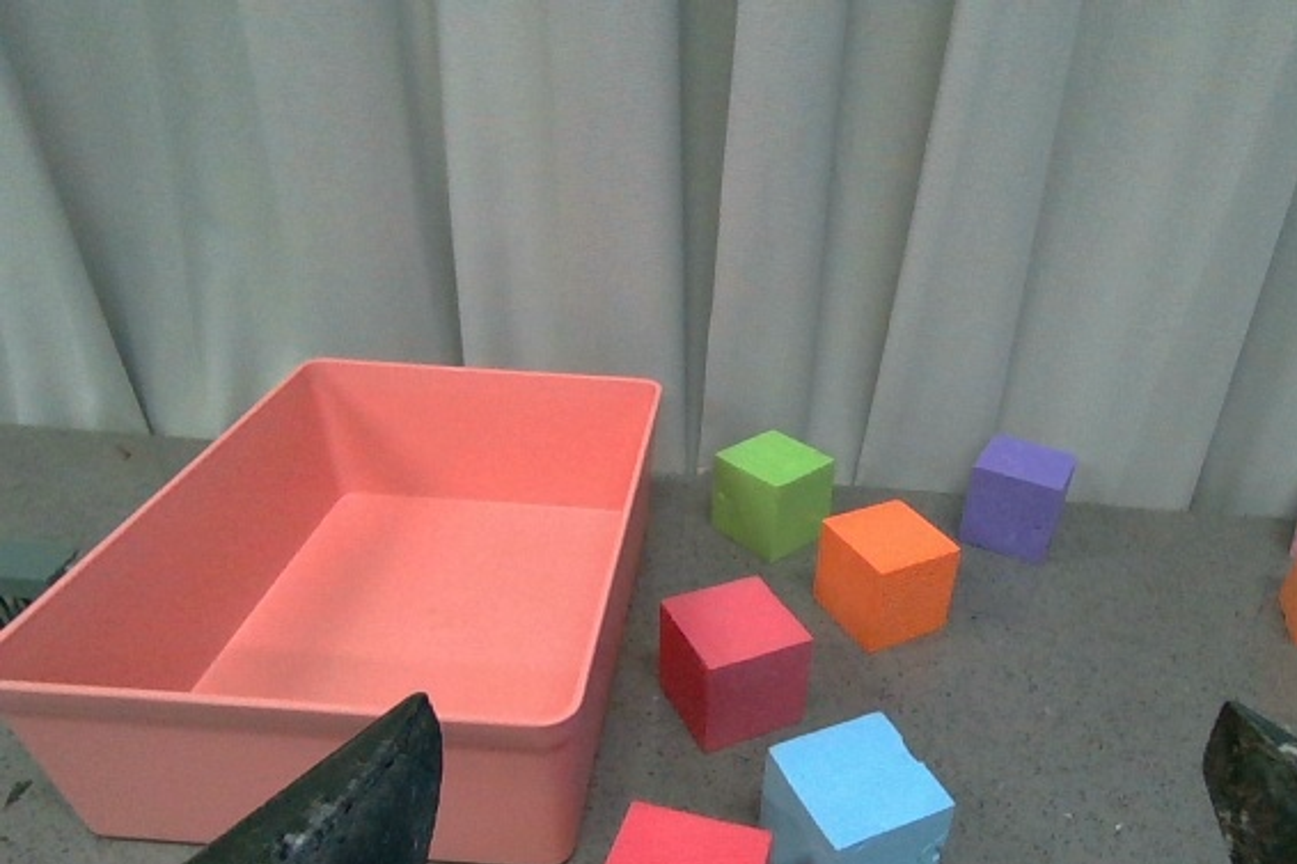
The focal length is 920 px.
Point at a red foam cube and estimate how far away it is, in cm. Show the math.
Location: (736, 658)
Edge pixels: (713, 588), (760, 734)
Apparent size = √((760 - 713)² + (734 - 588)²) = 153 px
Actual size ≈ 8.0 cm
Distance = focal length · actual size / apparent size = 920 · 8.0 / 153 = 48.1 cm
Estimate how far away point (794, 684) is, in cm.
47.5
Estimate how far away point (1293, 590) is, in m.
0.599
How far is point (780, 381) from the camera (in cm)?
67.7
